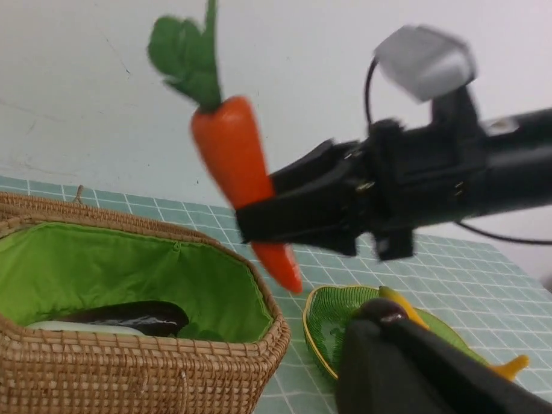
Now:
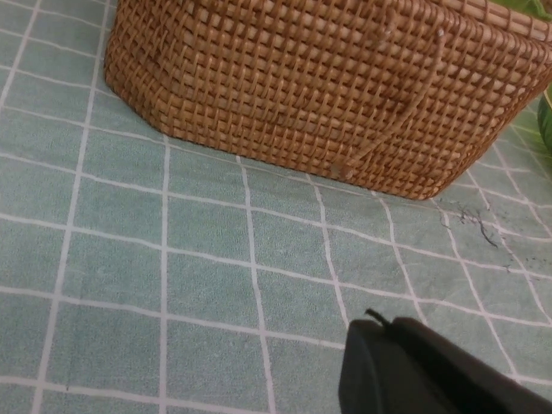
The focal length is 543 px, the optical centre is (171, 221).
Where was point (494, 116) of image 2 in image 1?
[242, 406]
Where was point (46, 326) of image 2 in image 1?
out of view
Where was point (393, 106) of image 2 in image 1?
out of view
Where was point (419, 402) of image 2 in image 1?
on the gripper
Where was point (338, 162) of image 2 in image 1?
out of view
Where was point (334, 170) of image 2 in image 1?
out of view
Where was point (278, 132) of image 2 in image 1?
out of view
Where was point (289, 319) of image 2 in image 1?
out of view
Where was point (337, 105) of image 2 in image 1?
out of view
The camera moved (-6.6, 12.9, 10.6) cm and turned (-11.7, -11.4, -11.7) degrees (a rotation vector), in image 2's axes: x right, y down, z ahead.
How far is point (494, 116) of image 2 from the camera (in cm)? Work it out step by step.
Same point in image 1: (242, 406)
Lens distortion: small
Corrected for the turn = (242, 406) rotated by (11.7, 11.4, 11.7) degrees = (321, 315)
Shift in y = 315 − 116 = 199 px
Pixels from centre = 315 − 221 = 94 px
Depth = (focal length × move down − pixels from centre × move ahead) ÷ shift = (543 × 12.9 − 94 × 10.6) ÷ 199 = (7004.7 − 996.4) ÷ 199 = 6008.3 ÷ 199 = 30.2 cm
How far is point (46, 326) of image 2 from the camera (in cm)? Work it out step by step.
Same point in image 1: out of view, so can't triangulate
Depth ≈ 22.3 cm
